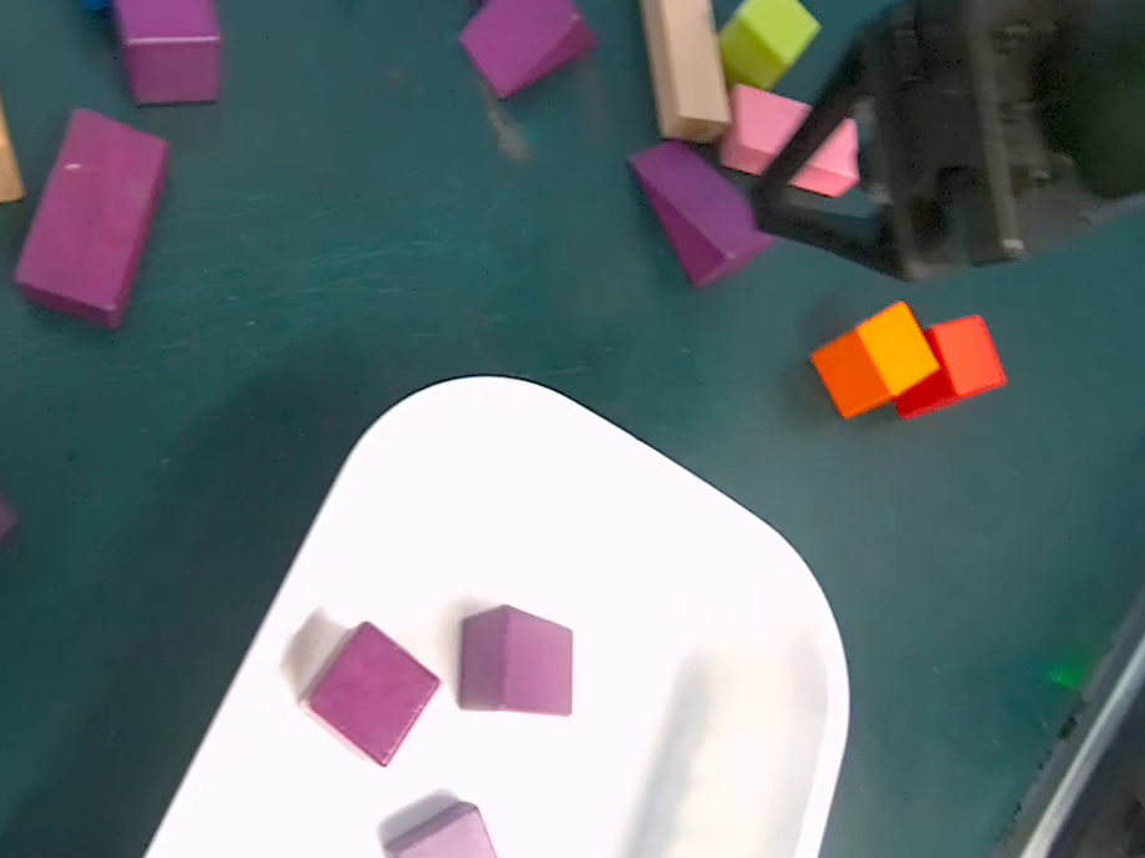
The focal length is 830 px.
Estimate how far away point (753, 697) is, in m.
0.272
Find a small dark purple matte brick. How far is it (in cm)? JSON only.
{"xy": [518, 650], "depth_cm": 25.6}
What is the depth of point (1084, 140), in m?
0.199
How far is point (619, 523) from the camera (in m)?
0.272
